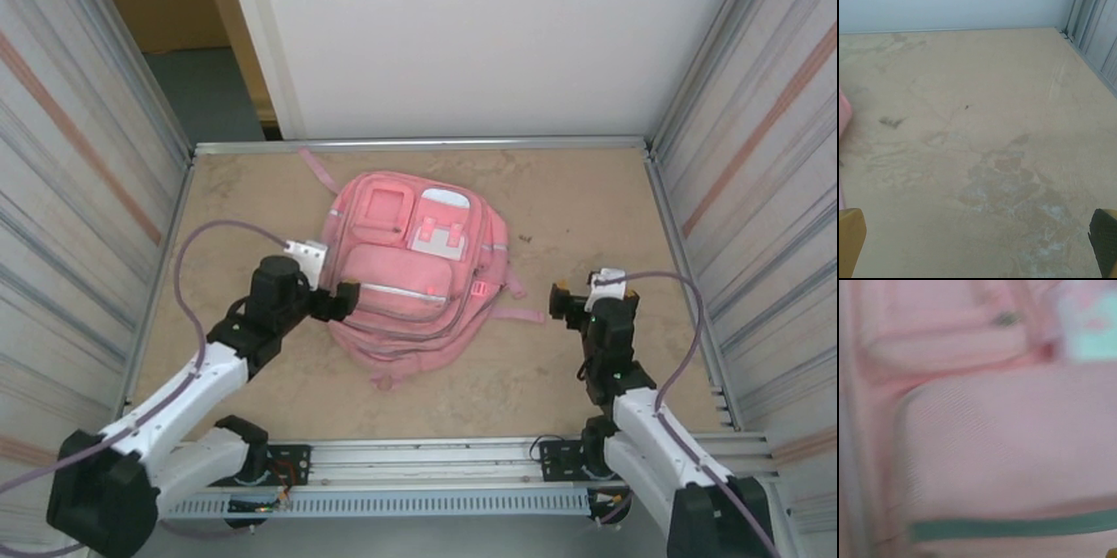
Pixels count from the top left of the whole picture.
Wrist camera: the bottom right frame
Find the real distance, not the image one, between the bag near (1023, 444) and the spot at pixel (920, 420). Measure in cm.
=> My estimate is 5.6 centimeters.
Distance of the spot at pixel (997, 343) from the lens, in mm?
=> It's roughly 231 millimeters from the lens.
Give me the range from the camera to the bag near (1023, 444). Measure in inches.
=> The camera is 7.3 inches from the bag near (1023, 444).
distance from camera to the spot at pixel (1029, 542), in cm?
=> Estimated at 16.3 centimeters.
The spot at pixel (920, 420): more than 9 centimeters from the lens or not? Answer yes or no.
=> Yes
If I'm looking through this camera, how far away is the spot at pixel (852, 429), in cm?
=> Roughly 19.7 centimeters.
